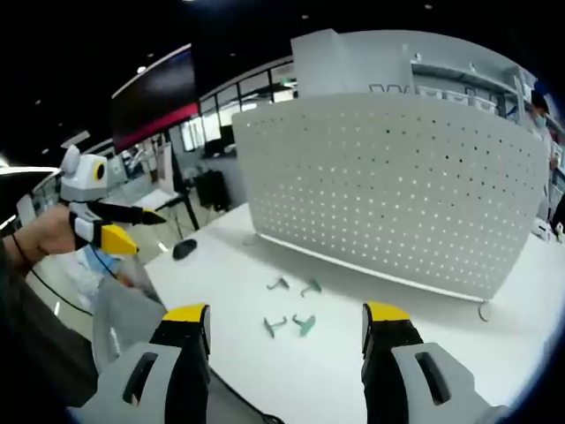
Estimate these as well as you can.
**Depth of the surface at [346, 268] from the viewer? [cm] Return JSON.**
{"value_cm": 41.9}

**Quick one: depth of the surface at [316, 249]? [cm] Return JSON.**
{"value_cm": 46.4}

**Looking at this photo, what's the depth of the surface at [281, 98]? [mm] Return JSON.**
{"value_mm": 3273}

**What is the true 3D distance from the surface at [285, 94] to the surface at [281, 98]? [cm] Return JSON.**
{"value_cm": 14.4}

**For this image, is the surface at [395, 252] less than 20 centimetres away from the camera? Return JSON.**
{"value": false}

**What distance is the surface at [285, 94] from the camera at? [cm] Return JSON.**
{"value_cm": 316.9}

